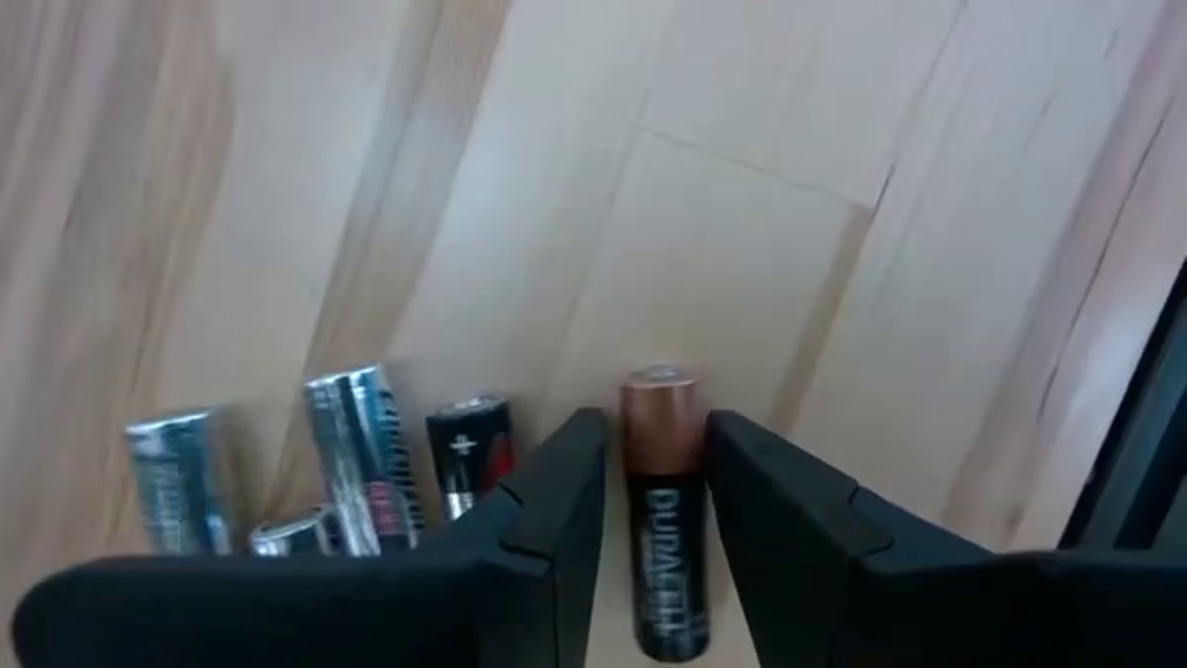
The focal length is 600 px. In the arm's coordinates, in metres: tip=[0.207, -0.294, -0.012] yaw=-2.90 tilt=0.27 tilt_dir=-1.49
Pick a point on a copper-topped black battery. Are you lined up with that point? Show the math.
Copper-topped black battery: at (663, 501)
Where the gripper would land: (654, 444)
Gap right in the picture ≈ -0.001 m
Gap up in the picture ≈ -0.004 m
Picture right, in the arm's axes = (cos(yaw), sin(yaw)) = (cos(-2.90), sin(-2.90)) = (-0.971, -0.239)
Picture up, in the arm's axes = (-sin(yaw), cos(yaw)) = (0.239, -0.971)
Move = gap right × picture right + gap up × picture up = -0.001 × (-0.971, -0.239) + (-0.004) × (0.239, -0.971) = (0.000, 0.004) m
New position = tip + move = (0.207, -0.294) + (0.000, 0.004) = (0.207, -0.290) m
Distance to move = √(0.000² + 0.004²) = 0.004 m
Lined up (within 0.02 m)? 0.004 < 0.02, so yes
